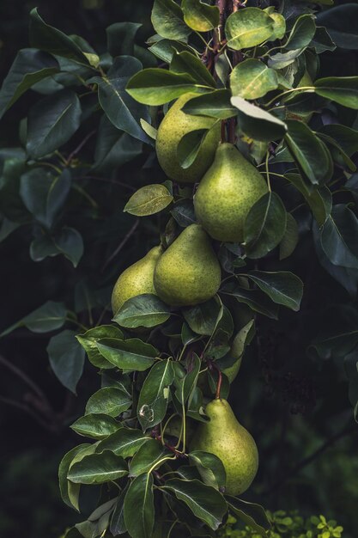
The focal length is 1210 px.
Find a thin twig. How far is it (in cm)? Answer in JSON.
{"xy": [121, 245], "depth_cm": 147.0}
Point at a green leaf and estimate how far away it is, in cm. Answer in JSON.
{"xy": [121, 98], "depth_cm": 126.0}
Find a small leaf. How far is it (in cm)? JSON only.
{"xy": [155, 394], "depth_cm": 109.3}
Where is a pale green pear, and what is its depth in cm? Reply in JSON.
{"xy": [227, 194], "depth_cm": 103.8}
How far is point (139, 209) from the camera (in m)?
1.134
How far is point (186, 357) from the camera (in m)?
1.127
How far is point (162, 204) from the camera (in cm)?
112.4
